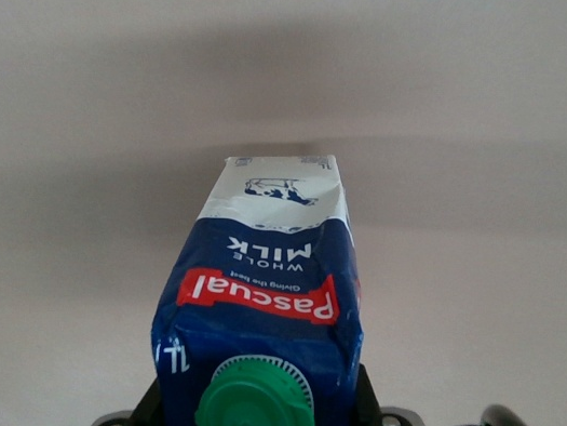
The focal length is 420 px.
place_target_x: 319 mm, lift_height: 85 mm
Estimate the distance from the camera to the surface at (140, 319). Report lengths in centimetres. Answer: 45.5 cm
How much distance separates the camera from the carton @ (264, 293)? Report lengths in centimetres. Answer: 12.7 cm
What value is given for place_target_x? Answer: 319 mm
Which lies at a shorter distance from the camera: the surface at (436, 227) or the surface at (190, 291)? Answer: the surface at (190, 291)
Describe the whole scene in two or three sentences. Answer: A blue and white Pascual whole milk carton with a green cap appears upside down in the view, in front of a plain, pale grey surface. Dark gripper parts are visible on either side of it at the bottom edge, and soft shadows fall across the background.
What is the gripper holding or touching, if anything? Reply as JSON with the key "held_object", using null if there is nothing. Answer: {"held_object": "milk carton"}
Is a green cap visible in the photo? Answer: Yes, a green cap is visible at the bottom.
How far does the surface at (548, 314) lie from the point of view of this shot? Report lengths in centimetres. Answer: 38.9 cm
